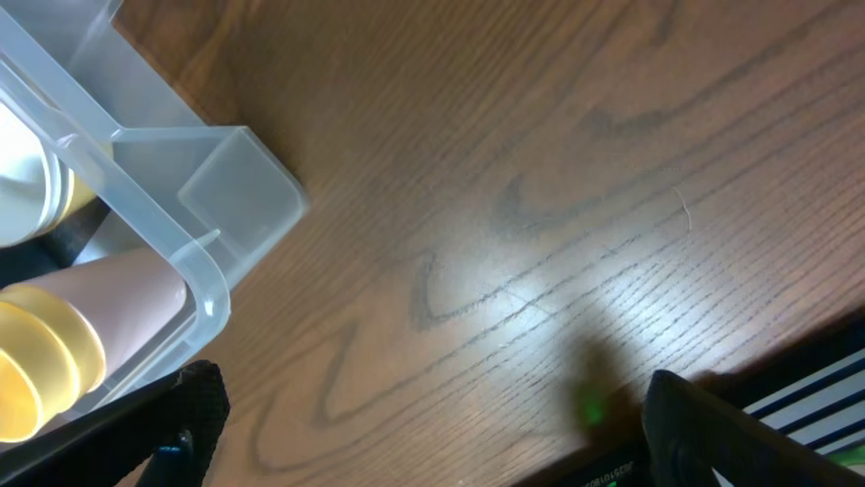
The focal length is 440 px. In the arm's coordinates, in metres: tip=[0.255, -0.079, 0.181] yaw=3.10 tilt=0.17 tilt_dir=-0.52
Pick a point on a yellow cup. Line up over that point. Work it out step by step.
Yellow cup: at (52, 353)
Going straight down, the gripper lands at: (476, 192)
Offset right in the picture ≈ -0.197 m
Offset up in the picture ≈ -0.060 m
Picture right, in the arm's axes = (cos(yaw), sin(yaw)) = (cos(3.10), sin(3.10)) = (-0.999, 0.042)
Picture up, in the arm's axes = (-sin(yaw), cos(yaw)) = (-0.042, -0.999)
Move = offset right × picture right + offset up × picture up = -0.197 × (-0.999, 0.042) + (-0.060) × (-0.042, -0.999) = (0.199, 0.052) m
New position = tip + move = (0.255, -0.079) + (0.199, 0.052) = (0.454, -0.027) m
Distance to move = √(0.199² + 0.052²) = 0.206 m
Lined up before the move (within 0.02 m)? 0.206 ≥ 0.02, so no
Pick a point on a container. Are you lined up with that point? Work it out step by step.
Container: at (193, 181)
Going straight down, the gripper lands at: (476, 192)
Offset right in the picture ≈ -0.193 m
Offset up in the picture ≈ 0.000 m
Picture right, in the arm's axes = (cos(yaw), sin(yaw)) = (cos(3.10), sin(3.10)) = (-0.999, 0.042)
Picture up, in the arm's axes = (-sin(yaw), cos(yaw)) = (-0.042, -0.999)
Move = offset right × picture right + offset up × picture up = -0.193 × (-0.999, 0.042) + 0.000 × (-0.042, -0.999) = (0.193, -0.008) m
New position = tip + move = (0.255, -0.079) + (0.193, -0.008) = (0.448, -0.087) m
Distance to move = √(0.193² + (-0.008)²) = 0.193 m
Lined up (within 0.02 m)? 0.193 ≥ 0.02, so no
